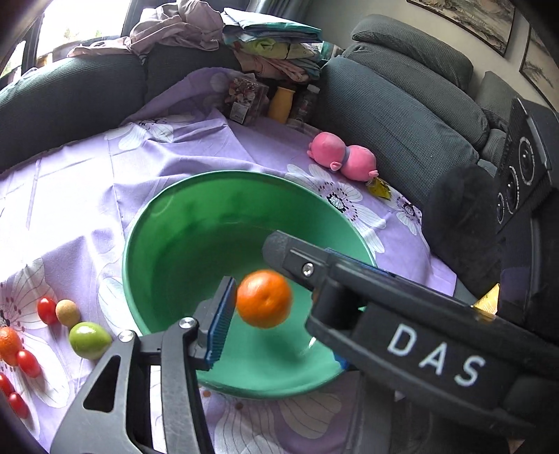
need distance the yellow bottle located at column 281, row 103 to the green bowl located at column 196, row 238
Best guess: 21.8 in.

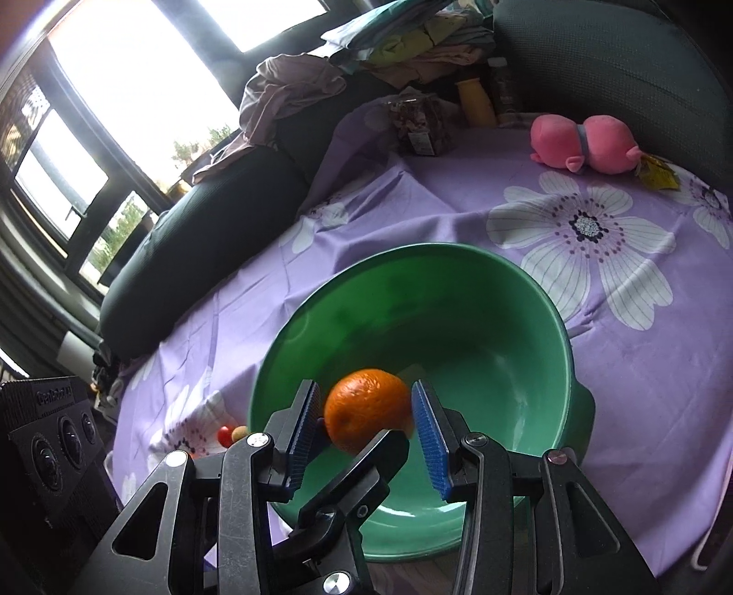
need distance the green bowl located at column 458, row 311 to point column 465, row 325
Best guess: 0.5 in.

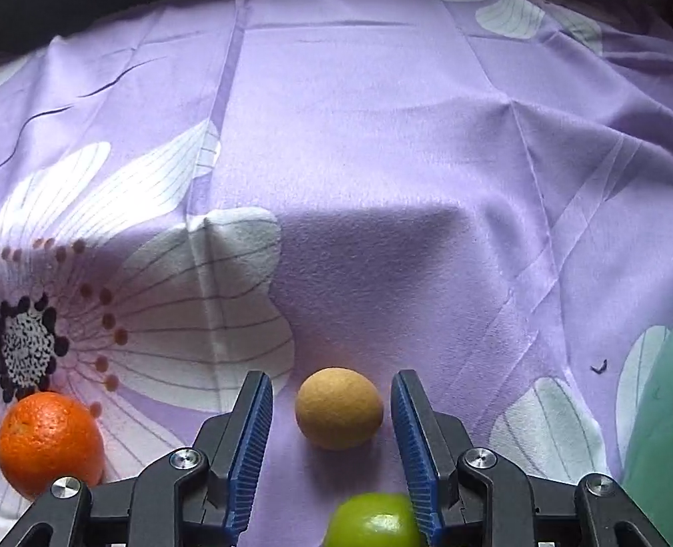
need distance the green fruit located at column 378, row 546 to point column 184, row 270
Best guess: 4.3 in.

